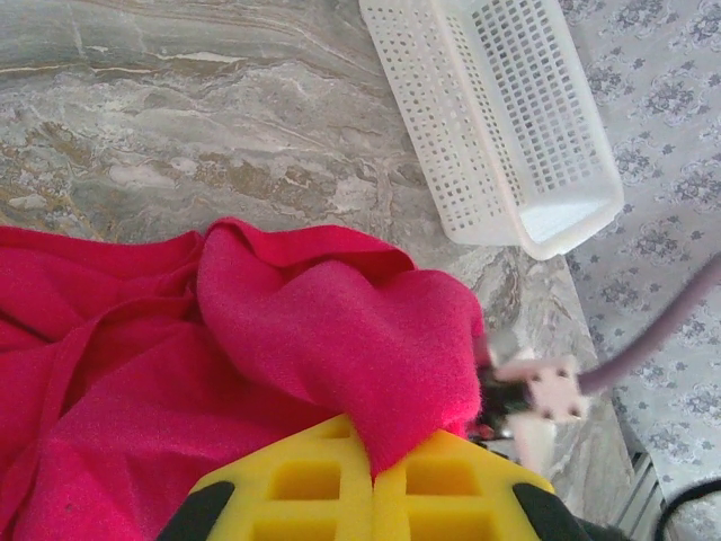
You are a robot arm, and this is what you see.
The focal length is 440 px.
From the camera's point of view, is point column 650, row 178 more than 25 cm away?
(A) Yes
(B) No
A
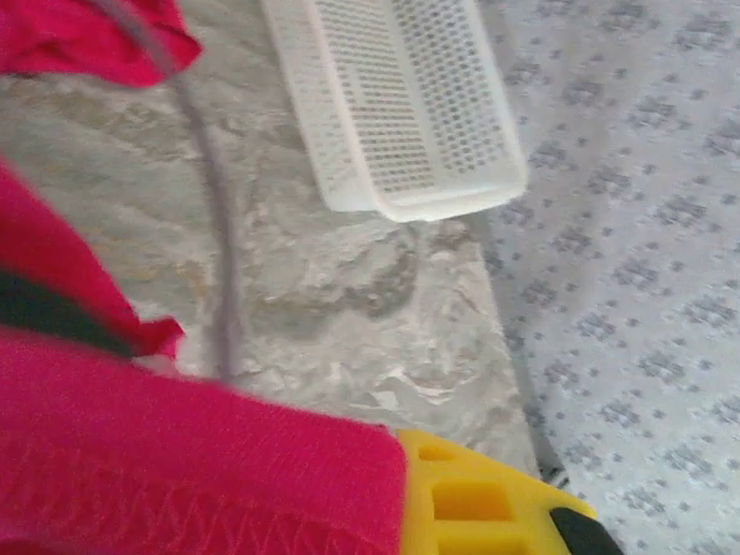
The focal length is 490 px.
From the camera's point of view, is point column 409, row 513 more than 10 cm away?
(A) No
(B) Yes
A
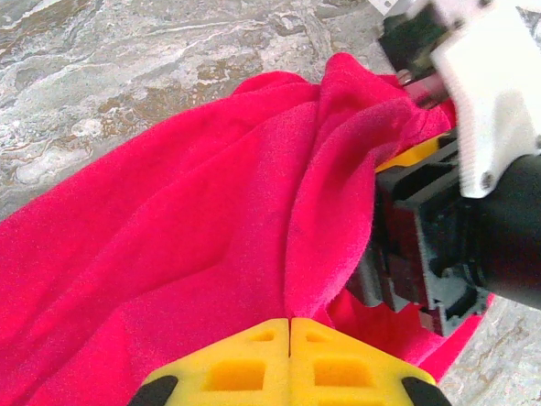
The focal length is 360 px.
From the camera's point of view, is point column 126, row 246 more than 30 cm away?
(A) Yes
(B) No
B
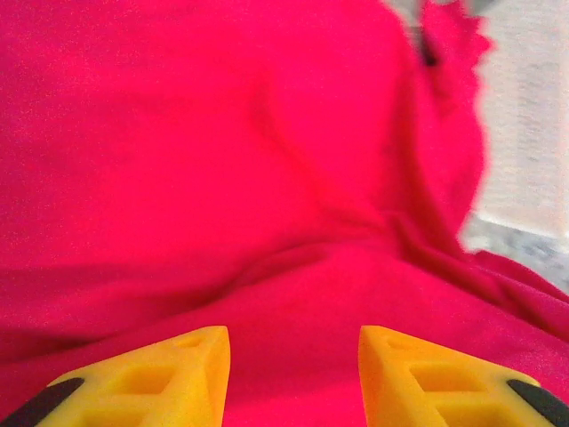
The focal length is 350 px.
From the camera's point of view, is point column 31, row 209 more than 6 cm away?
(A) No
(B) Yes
B
